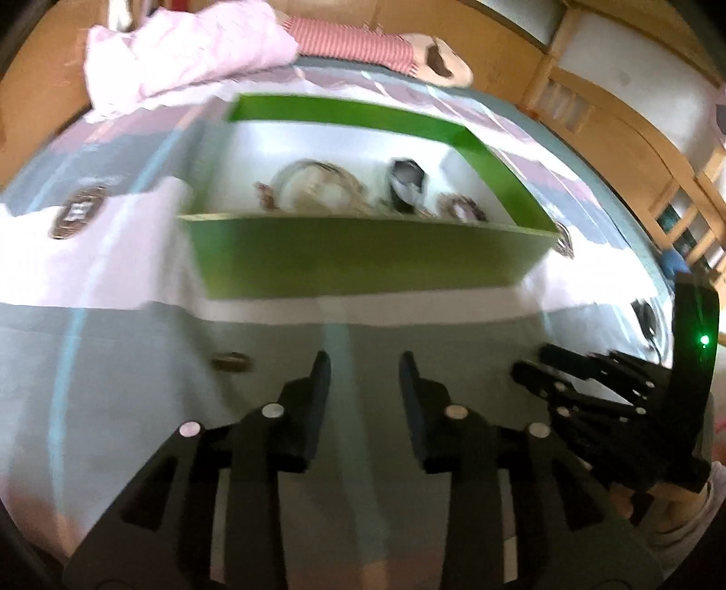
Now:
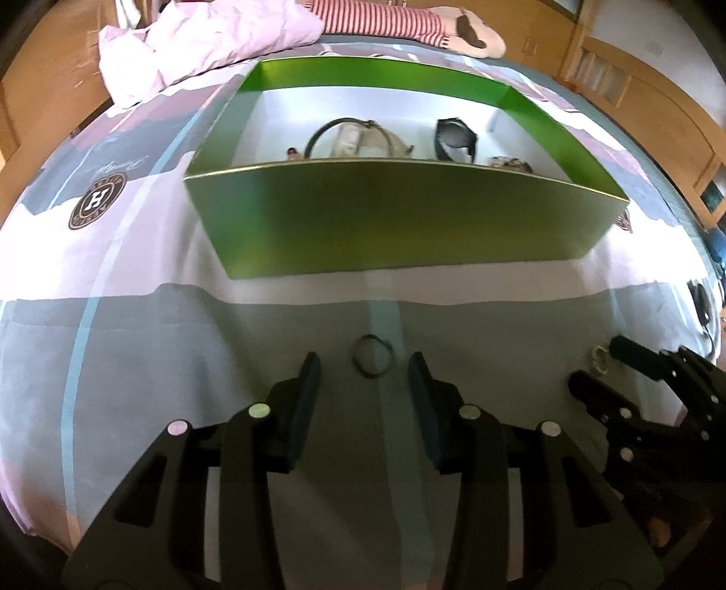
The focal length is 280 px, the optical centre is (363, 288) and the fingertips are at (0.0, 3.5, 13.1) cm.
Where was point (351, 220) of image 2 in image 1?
[313, 259]
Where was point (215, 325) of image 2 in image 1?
[196, 339]
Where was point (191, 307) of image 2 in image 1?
[174, 324]
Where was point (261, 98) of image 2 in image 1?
[236, 127]
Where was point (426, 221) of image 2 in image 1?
[373, 260]
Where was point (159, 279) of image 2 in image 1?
[144, 296]
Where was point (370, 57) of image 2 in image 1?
[340, 95]
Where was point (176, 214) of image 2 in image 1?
[159, 238]
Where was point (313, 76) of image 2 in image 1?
[286, 114]
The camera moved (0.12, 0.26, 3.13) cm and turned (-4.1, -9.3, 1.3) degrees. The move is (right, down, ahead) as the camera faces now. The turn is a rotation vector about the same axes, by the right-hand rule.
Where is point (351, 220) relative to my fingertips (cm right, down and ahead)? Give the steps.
Match in image 1: (313, 259)
Lens distortion: small
Without the rotation = (313, 259) rotated by (4.1, 9.3, -1.3) degrees = (358, 240)
Disparity in y = 240 − 220 = 20 px
Pixels from centre = 240 − 288 = -48 px
Depth = (focal length × move down − pixels from centre × move ahead) / disparity = (280 × 0.26 − (-48) × 3.13) / 20 = (72.8 − (-150.24)) / 20 = 223.04 / 20 = 11.2 cm
Right of the camera = (x − centre x) × depth / focal length = (351 − 363) × 11.2 / 280 = -0.5 cm
Down from the camera = (y − centre y) × depth / focal length = (220 − 288) × 11.2 / 280 = -2.7 cm
Offset = (right, down, depth) − fingertips = (-0.5, -2.7, 11.2) − (0.0, 3.5, 13.1) = (-0.5, -6.2, -1.9) cm
Would the fingertips close on that exact spot? no
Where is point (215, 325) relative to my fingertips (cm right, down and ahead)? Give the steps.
Match in image 1: (196, 339)
Lens distortion: too large to triangulate
Depth by eye ≈ 12.3 cm
Right of the camera ≈ -7.2 cm
Down from the camera ≈ 1.8 cm
Offset = (right, down, depth) − fingertips = (-7.2, 1.8, 12.3) − (0.0, 3.5, 13.1) = (-7.2, -1.7, -0.8) cm
Would the fingertips close on that exact spot? no
